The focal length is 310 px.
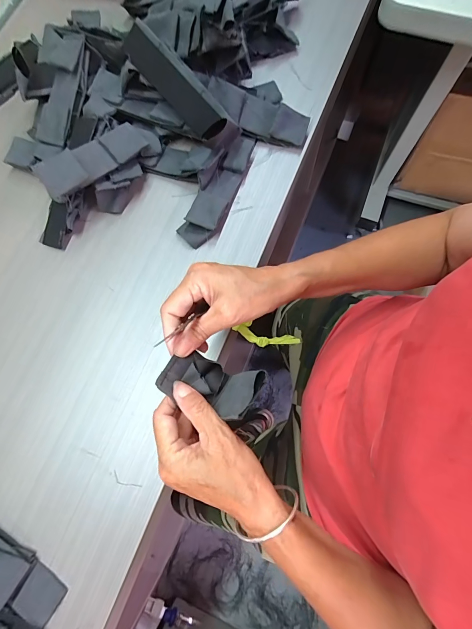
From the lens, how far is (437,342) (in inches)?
9.33

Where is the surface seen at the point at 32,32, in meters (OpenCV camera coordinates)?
(-0.343, -0.477, 0.525)

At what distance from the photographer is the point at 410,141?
0.923 meters

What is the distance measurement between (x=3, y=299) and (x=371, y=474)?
0.510 metres

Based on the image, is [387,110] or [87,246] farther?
[387,110]

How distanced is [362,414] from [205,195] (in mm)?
341

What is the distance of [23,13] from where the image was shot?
1.792ft

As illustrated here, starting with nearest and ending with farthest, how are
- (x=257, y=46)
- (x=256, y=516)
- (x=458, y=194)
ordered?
(x=256, y=516)
(x=257, y=46)
(x=458, y=194)

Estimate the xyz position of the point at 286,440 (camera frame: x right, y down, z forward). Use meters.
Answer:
(0.075, 0.188, 0.463)

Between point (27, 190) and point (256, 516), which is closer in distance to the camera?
point (256, 516)

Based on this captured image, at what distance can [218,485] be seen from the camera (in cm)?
22.7

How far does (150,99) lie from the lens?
446 millimetres

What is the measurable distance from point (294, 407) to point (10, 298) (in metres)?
0.440

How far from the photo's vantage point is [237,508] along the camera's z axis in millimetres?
228

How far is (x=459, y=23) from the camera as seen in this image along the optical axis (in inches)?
19.13

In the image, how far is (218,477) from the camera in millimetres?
227

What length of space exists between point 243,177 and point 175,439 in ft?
1.199

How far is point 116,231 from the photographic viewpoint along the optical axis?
1.466 ft

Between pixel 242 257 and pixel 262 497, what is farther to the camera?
pixel 242 257

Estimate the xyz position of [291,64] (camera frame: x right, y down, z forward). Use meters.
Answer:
(0.088, -0.395, 0.491)

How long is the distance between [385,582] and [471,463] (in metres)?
0.146

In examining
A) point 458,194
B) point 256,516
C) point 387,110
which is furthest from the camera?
point 387,110

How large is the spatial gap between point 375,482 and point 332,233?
105.8cm
